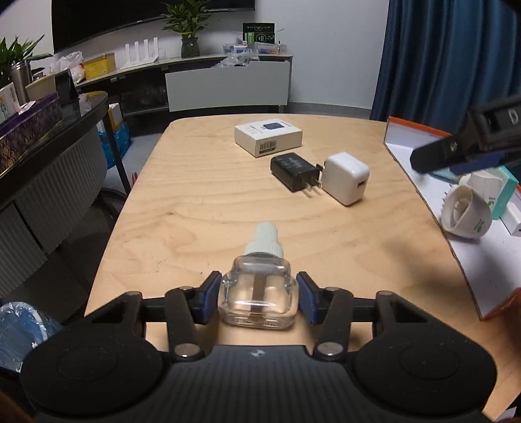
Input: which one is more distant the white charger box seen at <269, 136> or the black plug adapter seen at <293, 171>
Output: white charger box
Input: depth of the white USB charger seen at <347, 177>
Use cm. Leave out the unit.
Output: 21.8
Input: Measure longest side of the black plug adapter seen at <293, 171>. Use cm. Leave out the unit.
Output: 5.9
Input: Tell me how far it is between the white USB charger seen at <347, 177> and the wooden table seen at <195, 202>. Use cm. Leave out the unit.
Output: 14.9
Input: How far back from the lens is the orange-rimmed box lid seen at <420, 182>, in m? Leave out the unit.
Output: 0.278
